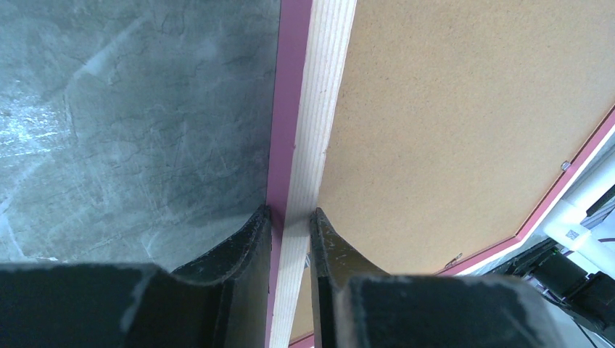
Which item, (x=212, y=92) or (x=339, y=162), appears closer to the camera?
(x=212, y=92)

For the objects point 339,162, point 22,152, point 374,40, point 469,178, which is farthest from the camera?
point 469,178

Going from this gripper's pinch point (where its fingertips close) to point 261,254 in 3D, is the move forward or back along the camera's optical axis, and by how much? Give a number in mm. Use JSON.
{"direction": "back", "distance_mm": 51}

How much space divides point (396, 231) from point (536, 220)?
0.236 meters

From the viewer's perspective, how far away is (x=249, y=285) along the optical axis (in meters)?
0.079

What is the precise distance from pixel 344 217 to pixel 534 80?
0.479 ft

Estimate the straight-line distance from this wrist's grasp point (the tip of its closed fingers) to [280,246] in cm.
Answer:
1.7

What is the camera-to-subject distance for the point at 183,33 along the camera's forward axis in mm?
92

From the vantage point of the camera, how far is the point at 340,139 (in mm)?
140

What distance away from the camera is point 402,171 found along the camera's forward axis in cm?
17.8

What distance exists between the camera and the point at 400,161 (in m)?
0.172

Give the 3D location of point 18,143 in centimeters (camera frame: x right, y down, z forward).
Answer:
(-8.2, -0.9, 8.8)

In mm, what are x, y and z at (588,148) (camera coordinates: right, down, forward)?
(270, -26, 296)

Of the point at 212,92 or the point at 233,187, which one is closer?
the point at 212,92

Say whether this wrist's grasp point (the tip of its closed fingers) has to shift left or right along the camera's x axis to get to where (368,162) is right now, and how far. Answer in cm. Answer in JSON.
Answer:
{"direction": "right", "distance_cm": 3.7}

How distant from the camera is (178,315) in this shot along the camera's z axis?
4.5 centimetres

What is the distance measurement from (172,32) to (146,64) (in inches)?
0.47

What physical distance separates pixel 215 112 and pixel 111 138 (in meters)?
0.034

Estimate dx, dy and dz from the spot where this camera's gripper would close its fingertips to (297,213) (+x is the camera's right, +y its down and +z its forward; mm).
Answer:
(2, -1, -8)

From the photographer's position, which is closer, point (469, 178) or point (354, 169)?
point (354, 169)

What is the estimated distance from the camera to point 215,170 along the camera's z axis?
126mm

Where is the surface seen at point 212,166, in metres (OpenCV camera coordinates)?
(-0.038, -0.004, 0.124)

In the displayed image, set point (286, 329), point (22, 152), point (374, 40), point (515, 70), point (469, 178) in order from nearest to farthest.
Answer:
1. point (22, 152)
2. point (374, 40)
3. point (515, 70)
4. point (286, 329)
5. point (469, 178)

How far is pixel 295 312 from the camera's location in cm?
21.1

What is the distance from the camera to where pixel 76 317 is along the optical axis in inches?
1.23

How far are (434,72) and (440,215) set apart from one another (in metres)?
0.128

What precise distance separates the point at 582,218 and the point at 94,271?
522 mm
